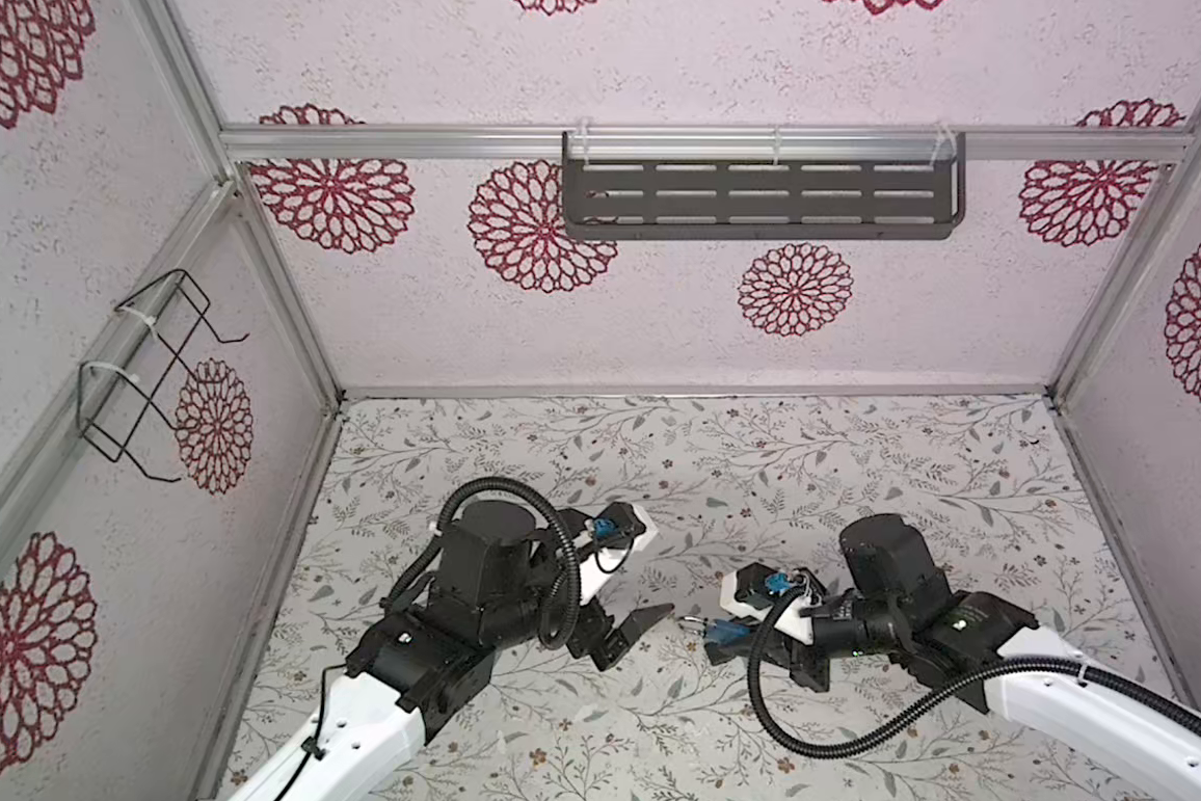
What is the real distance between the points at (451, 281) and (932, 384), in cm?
77.9
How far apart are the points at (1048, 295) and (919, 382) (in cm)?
22.8
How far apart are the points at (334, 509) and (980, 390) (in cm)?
101.8
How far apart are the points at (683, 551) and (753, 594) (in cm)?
40.9
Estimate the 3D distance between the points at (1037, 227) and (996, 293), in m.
0.11
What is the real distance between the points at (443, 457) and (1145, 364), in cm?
101.6
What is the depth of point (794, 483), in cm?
112.6
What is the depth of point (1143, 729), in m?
0.49
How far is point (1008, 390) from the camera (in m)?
1.26
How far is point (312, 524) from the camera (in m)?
1.08
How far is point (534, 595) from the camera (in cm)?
63.6
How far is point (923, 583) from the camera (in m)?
0.63
